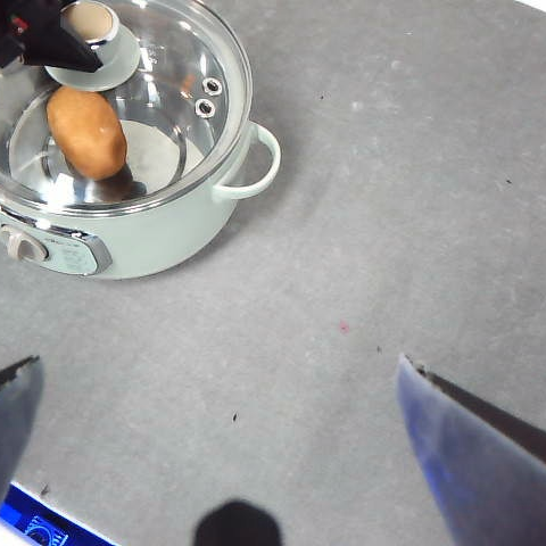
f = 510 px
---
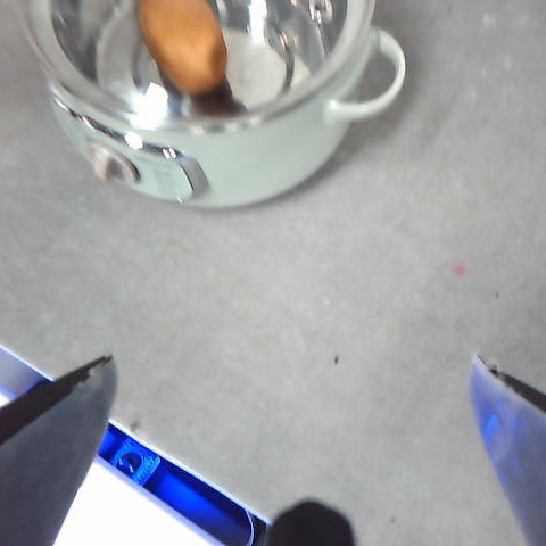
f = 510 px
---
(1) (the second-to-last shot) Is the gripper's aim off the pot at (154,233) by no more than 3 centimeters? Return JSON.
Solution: {"result": false}
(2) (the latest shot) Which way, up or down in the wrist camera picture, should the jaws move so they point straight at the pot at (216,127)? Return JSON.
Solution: {"result": "up"}
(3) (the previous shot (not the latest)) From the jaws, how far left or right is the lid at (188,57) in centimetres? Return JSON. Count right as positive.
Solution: {"right_cm": -3.6}
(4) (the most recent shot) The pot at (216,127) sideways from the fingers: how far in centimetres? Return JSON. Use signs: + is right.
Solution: {"right_cm": -5.4}
